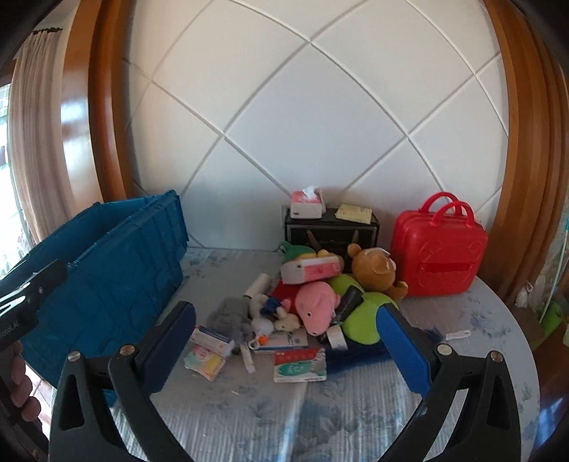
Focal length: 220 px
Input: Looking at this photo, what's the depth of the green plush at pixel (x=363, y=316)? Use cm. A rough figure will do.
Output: I'd say 41 cm.
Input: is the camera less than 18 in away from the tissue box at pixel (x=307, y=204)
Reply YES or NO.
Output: NO
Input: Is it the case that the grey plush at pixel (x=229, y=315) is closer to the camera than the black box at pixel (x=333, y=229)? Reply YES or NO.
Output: YES
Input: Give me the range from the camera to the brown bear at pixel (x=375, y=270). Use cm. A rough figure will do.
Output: 44 cm, roughly.
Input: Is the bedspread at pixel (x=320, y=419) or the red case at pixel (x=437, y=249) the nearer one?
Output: The bedspread.
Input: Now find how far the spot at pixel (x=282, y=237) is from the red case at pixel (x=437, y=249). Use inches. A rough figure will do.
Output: It's about 20 in.
